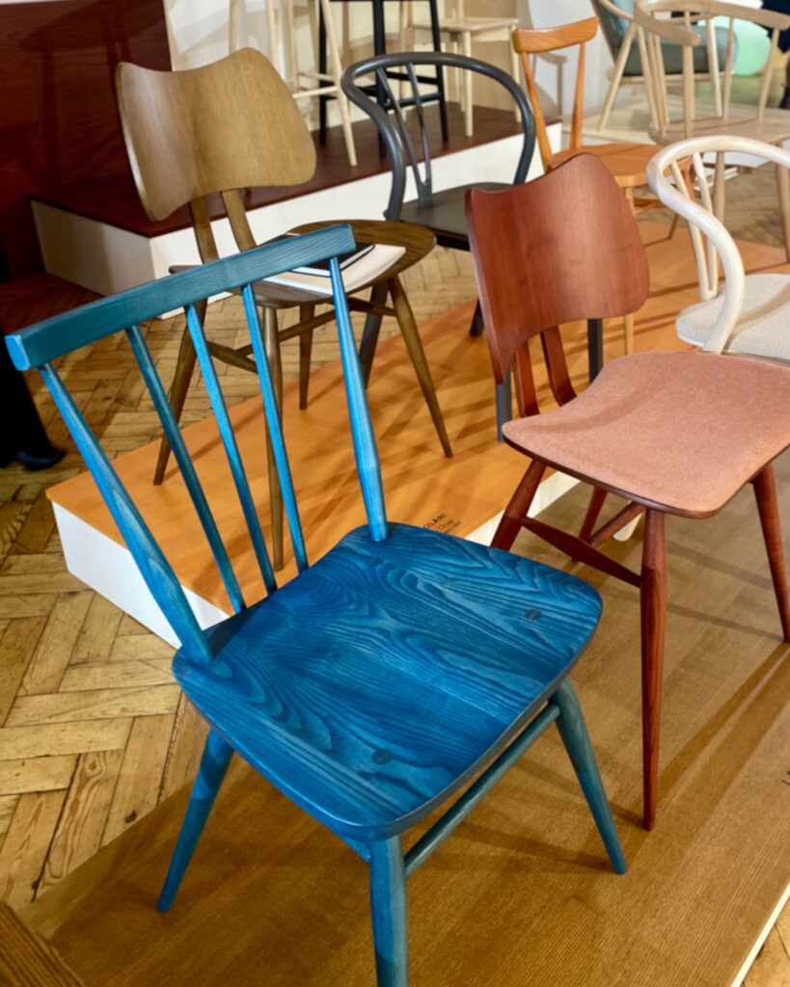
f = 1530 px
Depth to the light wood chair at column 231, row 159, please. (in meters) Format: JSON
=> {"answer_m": 2.236}
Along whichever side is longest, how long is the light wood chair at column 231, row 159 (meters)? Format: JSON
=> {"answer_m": 0.684}
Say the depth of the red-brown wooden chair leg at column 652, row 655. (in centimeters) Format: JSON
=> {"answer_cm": 178.6}
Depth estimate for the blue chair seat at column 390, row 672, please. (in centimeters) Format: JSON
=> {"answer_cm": 157.5}
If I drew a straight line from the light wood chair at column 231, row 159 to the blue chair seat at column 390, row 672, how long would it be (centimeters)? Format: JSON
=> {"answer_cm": 97.3}
